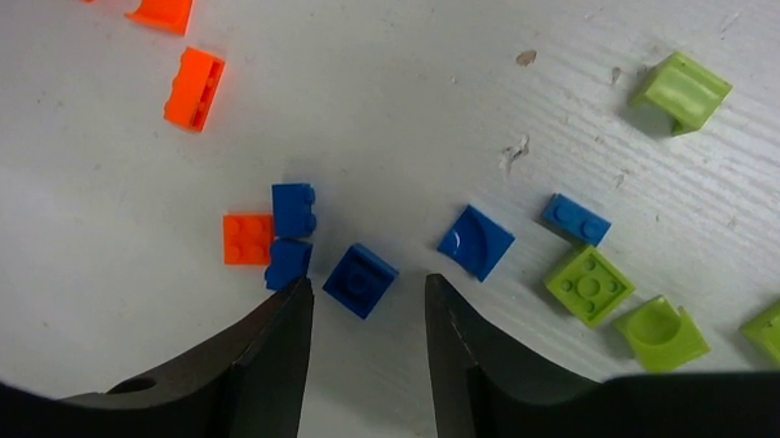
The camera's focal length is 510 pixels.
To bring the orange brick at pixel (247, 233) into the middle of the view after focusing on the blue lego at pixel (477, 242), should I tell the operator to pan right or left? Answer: left
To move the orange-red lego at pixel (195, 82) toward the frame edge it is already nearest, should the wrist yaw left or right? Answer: right
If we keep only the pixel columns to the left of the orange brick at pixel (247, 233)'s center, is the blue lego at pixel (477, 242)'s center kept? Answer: no
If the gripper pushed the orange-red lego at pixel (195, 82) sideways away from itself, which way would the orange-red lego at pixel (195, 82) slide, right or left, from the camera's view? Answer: left
